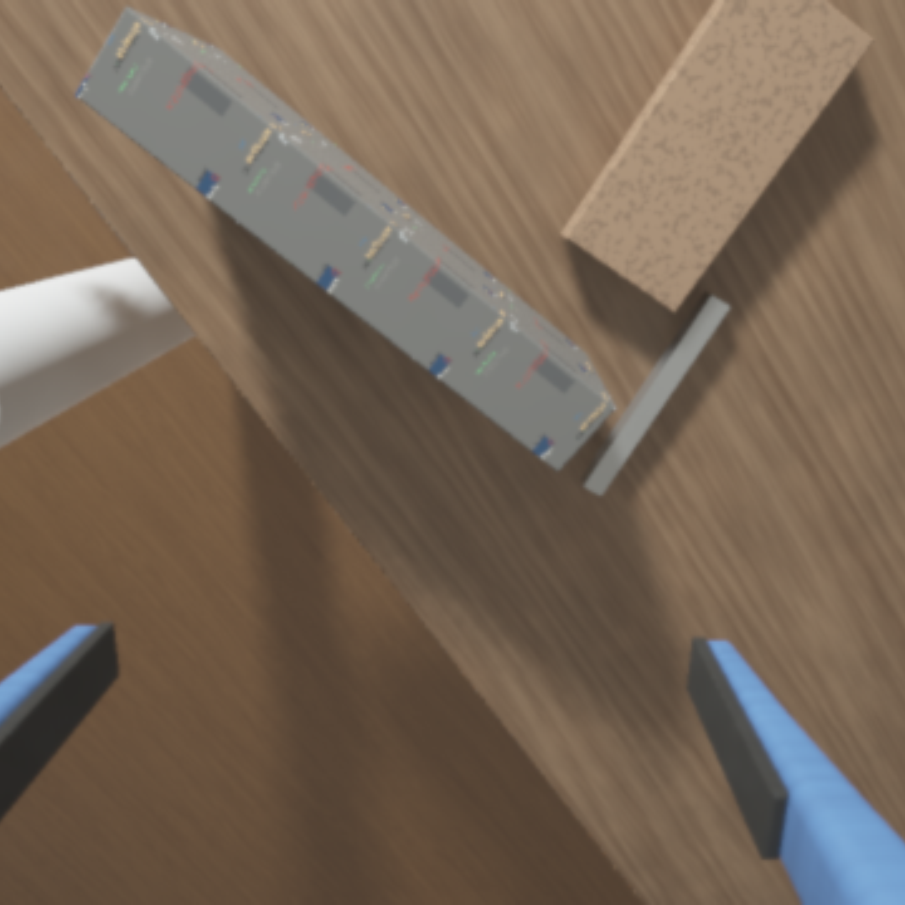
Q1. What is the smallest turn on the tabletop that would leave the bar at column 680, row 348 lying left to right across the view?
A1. around 61 deg

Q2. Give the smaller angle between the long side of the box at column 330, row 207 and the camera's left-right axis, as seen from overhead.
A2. around 38 deg

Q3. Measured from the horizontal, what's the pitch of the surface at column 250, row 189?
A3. around 0 deg

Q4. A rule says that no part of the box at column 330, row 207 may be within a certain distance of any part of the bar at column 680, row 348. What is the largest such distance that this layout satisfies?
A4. around 3.9 centimeters

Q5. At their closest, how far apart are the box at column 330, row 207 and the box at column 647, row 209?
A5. around 4.1 centimeters

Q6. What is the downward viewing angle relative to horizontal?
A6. around 70 deg

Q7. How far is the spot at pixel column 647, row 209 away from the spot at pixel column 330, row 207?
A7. around 17.0 centimeters

